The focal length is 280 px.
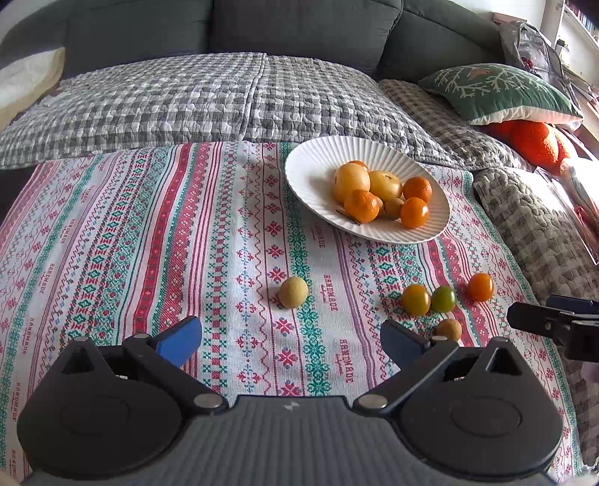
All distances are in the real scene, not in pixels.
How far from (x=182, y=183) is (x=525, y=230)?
511 mm

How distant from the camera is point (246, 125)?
1.278 feet

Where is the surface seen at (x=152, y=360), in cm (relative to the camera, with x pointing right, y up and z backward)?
(-4.4, -3.4, -7.7)

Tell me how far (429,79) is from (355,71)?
22.5cm

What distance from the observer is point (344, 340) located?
0.228 meters

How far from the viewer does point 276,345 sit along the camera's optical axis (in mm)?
219

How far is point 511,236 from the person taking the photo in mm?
345

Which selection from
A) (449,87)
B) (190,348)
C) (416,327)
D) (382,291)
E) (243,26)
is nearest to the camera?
(190,348)

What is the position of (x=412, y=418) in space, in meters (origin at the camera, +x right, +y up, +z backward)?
(0.028, -0.037, -0.051)

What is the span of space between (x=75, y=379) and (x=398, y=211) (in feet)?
1.063

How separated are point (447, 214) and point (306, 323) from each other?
21.5 cm

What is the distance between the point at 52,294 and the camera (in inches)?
8.19

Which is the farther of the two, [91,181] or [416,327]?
[91,181]

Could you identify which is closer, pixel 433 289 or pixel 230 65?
pixel 433 289

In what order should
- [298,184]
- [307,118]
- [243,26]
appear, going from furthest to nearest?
[243,26] → [307,118] → [298,184]

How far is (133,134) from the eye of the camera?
1.186 ft

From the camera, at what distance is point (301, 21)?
2.020 ft

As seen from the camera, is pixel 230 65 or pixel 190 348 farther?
pixel 230 65

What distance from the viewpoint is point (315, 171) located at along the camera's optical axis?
0.343 meters

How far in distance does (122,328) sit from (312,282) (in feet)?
0.596

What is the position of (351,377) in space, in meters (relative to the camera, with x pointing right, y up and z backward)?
(0.049, -0.098, -0.208)

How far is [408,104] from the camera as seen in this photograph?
61.1 centimetres

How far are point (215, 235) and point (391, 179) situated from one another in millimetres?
221
